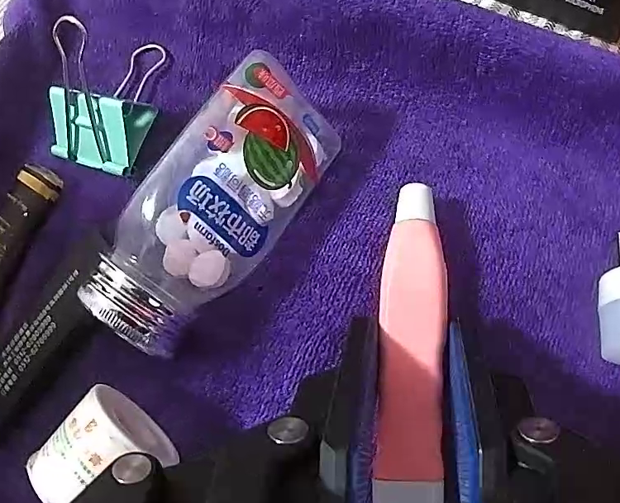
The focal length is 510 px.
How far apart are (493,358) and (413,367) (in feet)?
0.077

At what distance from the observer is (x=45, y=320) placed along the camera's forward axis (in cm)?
13.9

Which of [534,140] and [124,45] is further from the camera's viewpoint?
[124,45]

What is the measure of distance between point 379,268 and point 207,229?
0.152 feet

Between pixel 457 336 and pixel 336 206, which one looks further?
pixel 336 206

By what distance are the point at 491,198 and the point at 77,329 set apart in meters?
0.126

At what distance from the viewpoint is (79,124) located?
0.536 ft

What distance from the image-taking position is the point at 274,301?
5.46 inches

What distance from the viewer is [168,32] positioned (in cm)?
17.4

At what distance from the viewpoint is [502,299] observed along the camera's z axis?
0.125 m

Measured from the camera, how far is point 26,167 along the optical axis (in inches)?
6.66

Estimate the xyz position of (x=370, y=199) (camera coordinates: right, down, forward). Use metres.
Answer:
(0.017, -0.015, 0.144)

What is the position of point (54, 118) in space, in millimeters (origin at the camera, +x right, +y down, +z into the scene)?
(-106, -50, 183)

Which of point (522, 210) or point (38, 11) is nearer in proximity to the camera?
point (522, 210)

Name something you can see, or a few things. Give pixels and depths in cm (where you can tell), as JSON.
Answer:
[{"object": "pink pen-shaped tube", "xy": [412, 303], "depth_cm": 11.8}, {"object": "flat black stick", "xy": [31, 353], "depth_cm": 13.6}, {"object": "purple towel", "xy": [527, 105], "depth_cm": 13.0}, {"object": "small white jar", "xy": [81, 448], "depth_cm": 10.6}, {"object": "green binder clip", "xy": [102, 130], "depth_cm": 16.0}, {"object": "clear candy bottle", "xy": [217, 212]}]

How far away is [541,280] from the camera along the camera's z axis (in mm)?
124

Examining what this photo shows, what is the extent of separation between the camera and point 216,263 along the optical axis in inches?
4.97

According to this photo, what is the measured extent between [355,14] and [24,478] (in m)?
0.178
